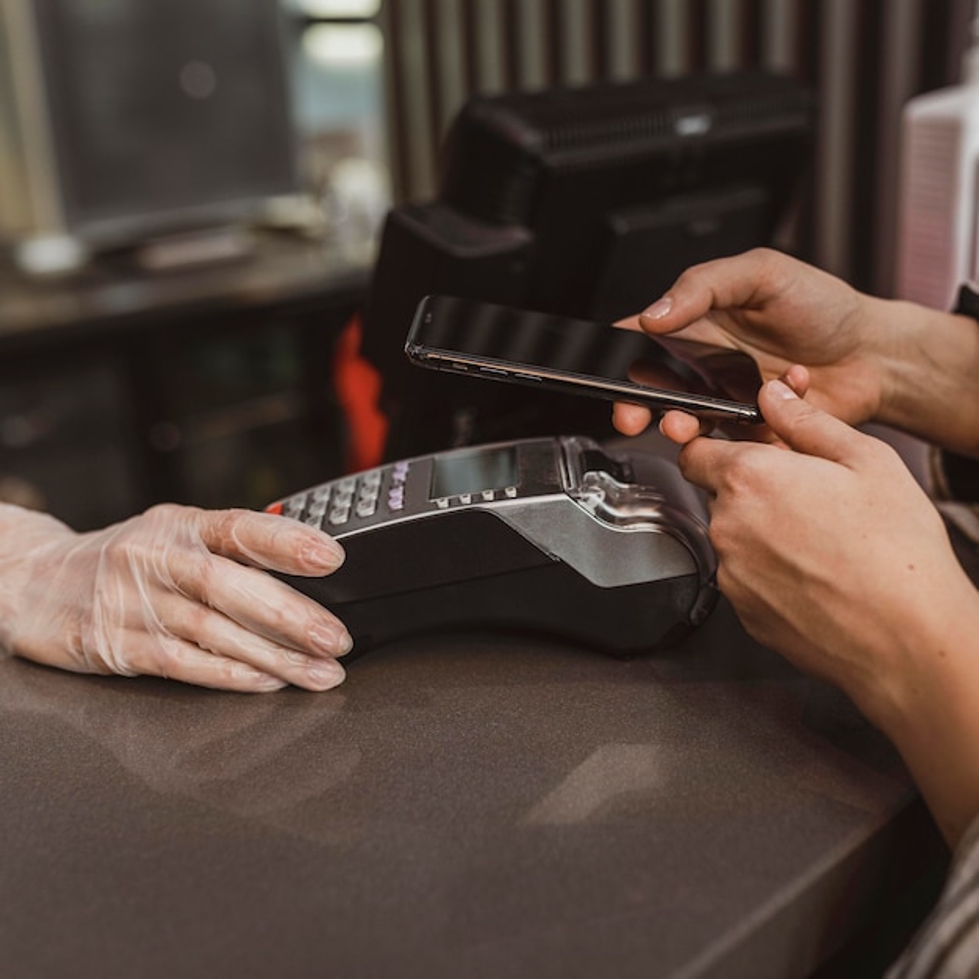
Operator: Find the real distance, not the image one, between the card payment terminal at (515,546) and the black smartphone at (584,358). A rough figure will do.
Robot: Measured point to point, the card payment terminal at (515,546) and the black smartphone at (584,358) are 9 cm apart.
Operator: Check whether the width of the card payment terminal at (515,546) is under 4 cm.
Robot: Nope.
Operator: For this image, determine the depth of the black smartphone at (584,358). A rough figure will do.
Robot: Looking through the camera, the black smartphone at (584,358) is about 73 cm away.
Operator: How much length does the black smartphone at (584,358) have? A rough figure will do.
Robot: At full length, the black smartphone at (584,358) measures close to 14 cm.
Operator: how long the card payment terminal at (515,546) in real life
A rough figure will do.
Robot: Based on the photo, the length of the card payment terminal at (515,546) is estimated at 18 cm.
